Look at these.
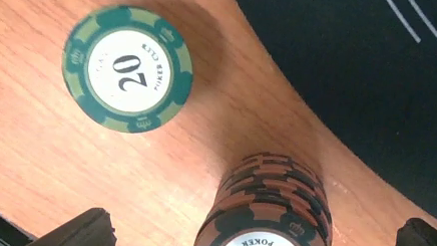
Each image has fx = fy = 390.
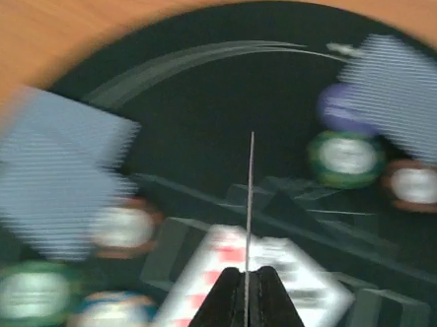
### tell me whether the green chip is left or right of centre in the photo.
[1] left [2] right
[2] right

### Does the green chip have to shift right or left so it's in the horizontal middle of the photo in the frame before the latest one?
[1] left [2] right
[2] right

